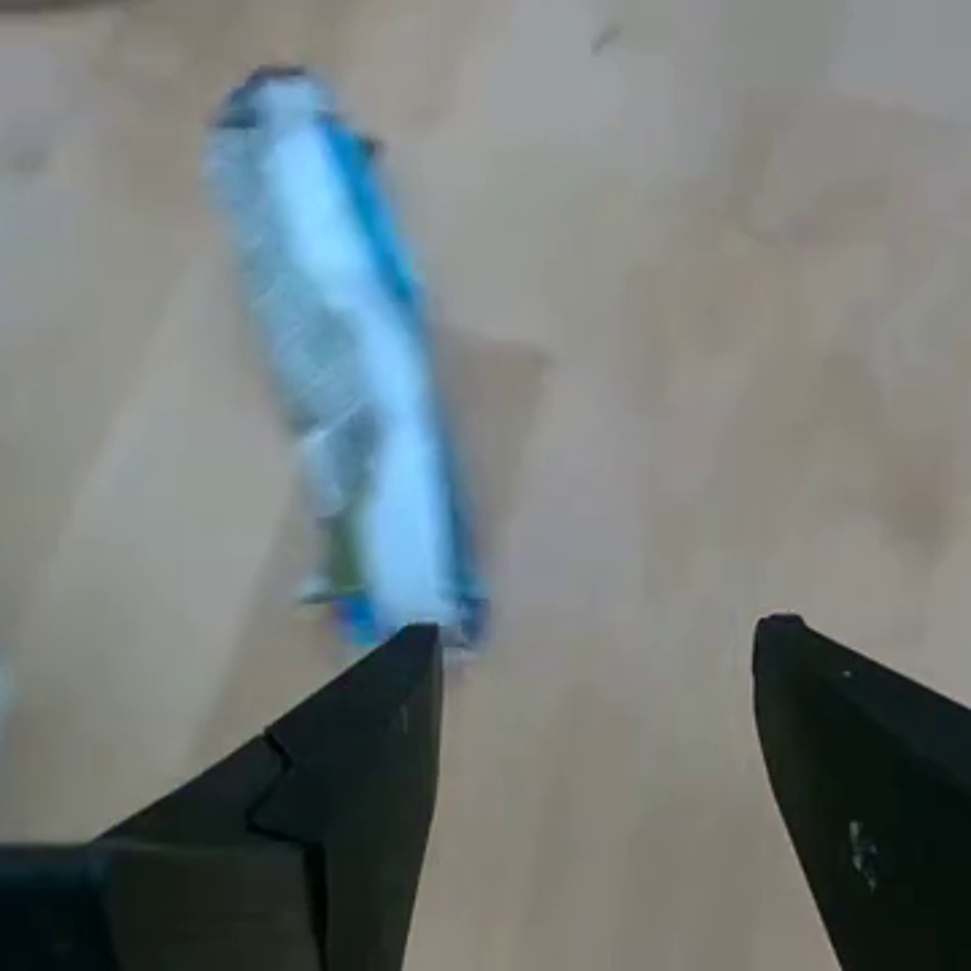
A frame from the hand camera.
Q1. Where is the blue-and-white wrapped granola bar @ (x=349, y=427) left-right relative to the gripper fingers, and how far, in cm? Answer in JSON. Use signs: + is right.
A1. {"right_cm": -4.3}

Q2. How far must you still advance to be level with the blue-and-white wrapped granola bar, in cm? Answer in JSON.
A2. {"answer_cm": 7.4}

